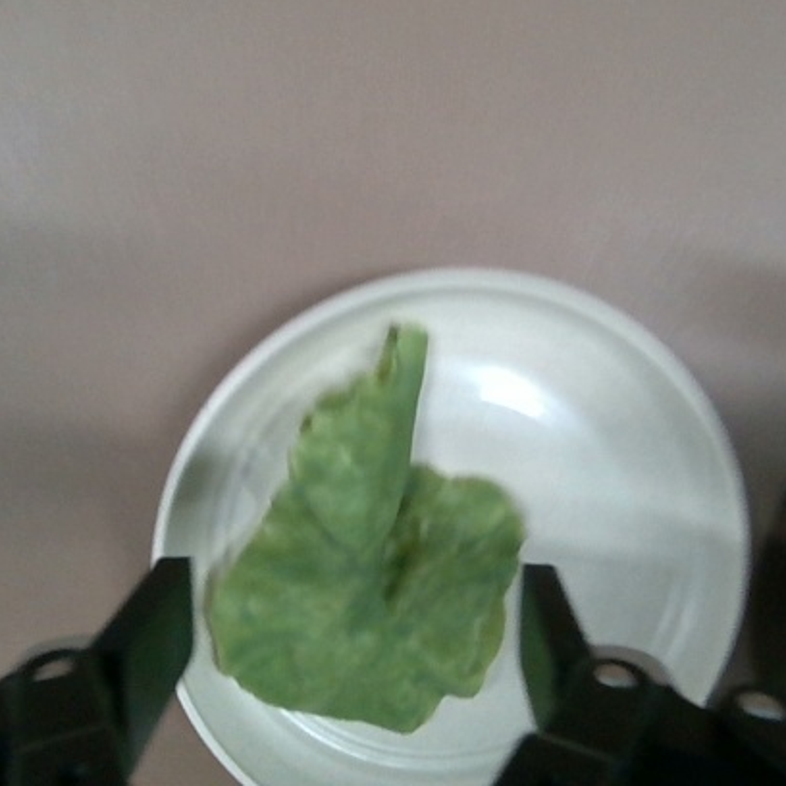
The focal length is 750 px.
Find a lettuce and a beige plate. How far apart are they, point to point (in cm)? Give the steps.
Lettuce: at (368, 582), depth: about 25.2 cm
Beige plate: at (630, 438), depth: about 26.3 cm
Offset across the image: about 10.3 cm
Depth offset = 26.3 - 25.2 = 1.1 cm
Total distance = sqrt(offset across the image^2 + depth offset^2) = sqrt(10.3^2 + 1.1^2) = 10.4 cm
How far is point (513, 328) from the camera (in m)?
0.25
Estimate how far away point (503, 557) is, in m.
0.26
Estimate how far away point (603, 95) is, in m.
0.26
